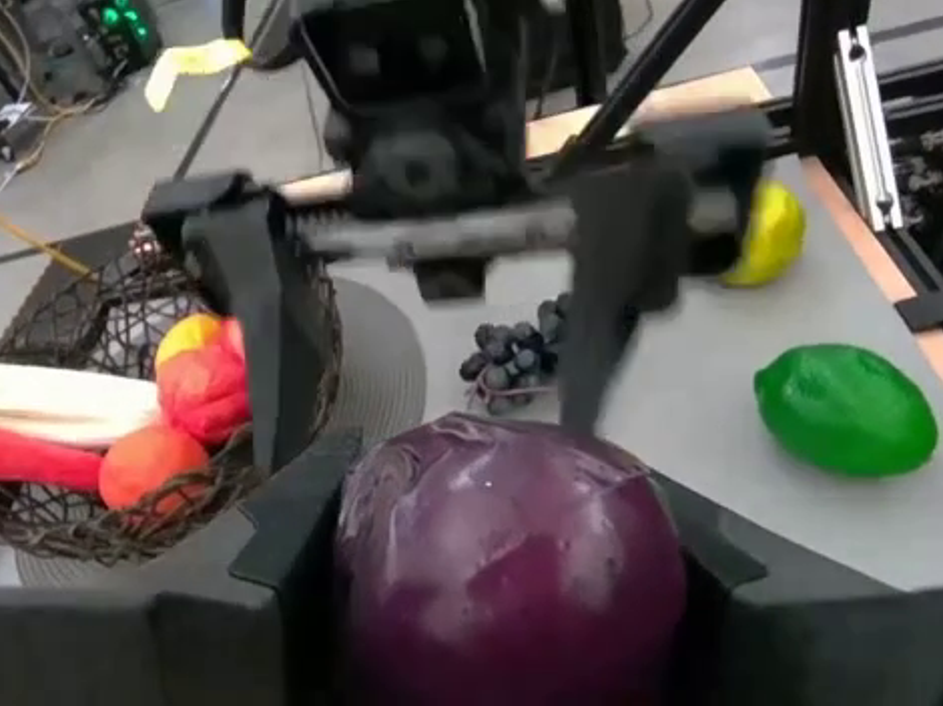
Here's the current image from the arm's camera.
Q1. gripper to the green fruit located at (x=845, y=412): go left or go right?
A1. Right

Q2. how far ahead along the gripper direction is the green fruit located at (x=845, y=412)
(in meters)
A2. 0.207 m

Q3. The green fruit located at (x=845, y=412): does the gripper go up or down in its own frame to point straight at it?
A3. Down

